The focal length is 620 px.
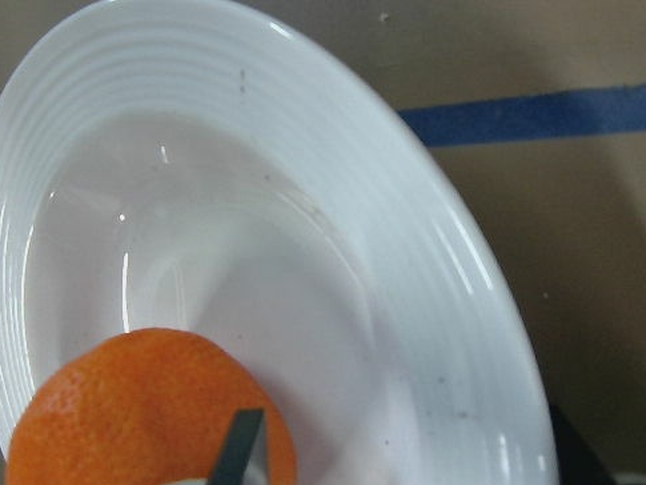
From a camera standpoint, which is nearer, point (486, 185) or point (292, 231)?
point (486, 185)

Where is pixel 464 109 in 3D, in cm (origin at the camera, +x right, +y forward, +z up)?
(3.3, 14.4, 3.1)

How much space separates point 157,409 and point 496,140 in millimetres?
104

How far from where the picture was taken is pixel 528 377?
114 mm

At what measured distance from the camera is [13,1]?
25.1cm

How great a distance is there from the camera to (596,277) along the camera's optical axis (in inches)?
5.24

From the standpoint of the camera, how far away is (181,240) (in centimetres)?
20.0

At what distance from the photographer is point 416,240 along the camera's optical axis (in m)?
0.123

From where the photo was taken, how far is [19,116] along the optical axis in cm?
19.9

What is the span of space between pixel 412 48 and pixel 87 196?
11.8 centimetres

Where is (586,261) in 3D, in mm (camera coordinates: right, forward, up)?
(58, 134, -4)

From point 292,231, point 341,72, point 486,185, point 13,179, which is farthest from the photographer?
point 13,179

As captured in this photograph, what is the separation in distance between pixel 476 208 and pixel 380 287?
0.033m

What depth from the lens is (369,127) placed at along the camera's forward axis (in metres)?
0.122

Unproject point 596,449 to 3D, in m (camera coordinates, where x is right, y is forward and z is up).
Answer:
(0.062, 0.141, -0.047)

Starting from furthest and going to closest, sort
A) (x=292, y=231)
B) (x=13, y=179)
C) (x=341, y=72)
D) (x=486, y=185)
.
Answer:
(x=13, y=179) > (x=292, y=231) > (x=486, y=185) > (x=341, y=72)

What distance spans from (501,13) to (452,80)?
0.018m

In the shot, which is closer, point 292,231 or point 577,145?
point 577,145

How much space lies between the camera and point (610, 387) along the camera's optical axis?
13.6 centimetres

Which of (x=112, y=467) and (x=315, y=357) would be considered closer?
(x=112, y=467)

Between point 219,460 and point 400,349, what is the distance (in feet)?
0.144

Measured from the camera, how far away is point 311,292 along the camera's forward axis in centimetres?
17.4

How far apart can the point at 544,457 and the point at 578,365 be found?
3.1 centimetres
